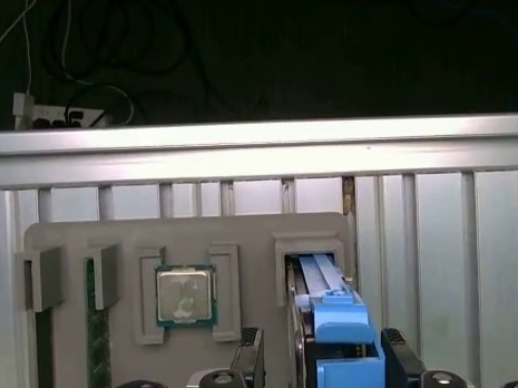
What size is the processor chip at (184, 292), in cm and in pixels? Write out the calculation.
True size ≈ 3.6 cm
Endpoints: (184, 266), (186, 325)
Size in pixels = √((186 − 184)² + (325 − 266)²) = 59 px
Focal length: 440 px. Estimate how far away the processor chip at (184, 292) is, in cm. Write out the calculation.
Depth = focal length × true size ÷ size in pixels = 440 × 3.6 ÷ 59 = 26.8 cm
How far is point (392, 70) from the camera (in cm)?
110.9
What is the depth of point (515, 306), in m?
0.291
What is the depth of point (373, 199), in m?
0.290
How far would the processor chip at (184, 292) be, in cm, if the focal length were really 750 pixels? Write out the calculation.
Depth = focal length × true size ÷ size in pixels = 750 × 3.6 ÷ 59 = 45.8 cm
